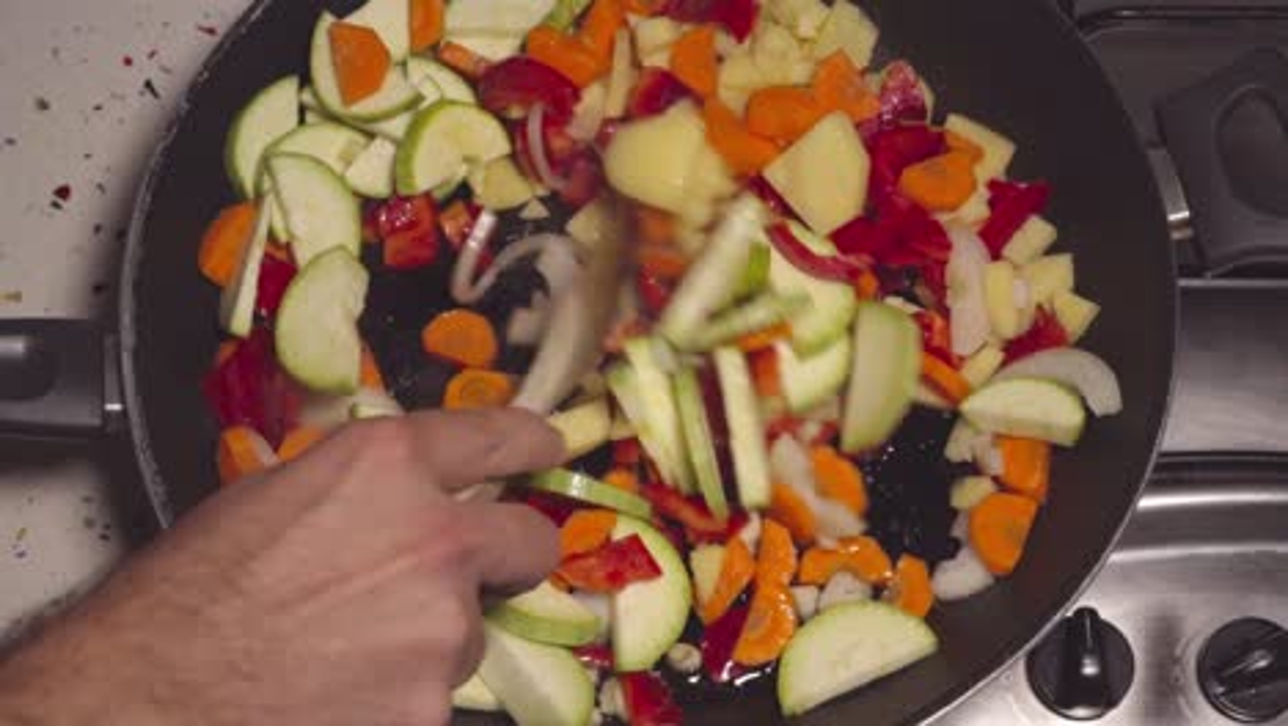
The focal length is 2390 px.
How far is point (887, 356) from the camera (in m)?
0.661
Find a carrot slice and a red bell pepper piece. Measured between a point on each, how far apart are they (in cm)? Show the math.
Carrot slice: at (782, 114), depth ≈ 69.4 cm
Red bell pepper piece: at (254, 389), depth ≈ 68.2 cm
Offset across the image ≈ 17.1 cm
Depth offset = 69.4 - 68.2 = 1.2 cm
Straight-line distance = sqrt(offset across the image^2 + depth offset^2) = sqrt(17.1^2 + 1.2^2) = 17.1 cm
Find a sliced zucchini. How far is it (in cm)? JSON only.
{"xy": [744, 427], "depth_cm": 65.1}
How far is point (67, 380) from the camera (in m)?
0.628
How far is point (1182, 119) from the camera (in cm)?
69.3
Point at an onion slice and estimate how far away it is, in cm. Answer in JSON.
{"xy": [1071, 375], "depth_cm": 67.6}
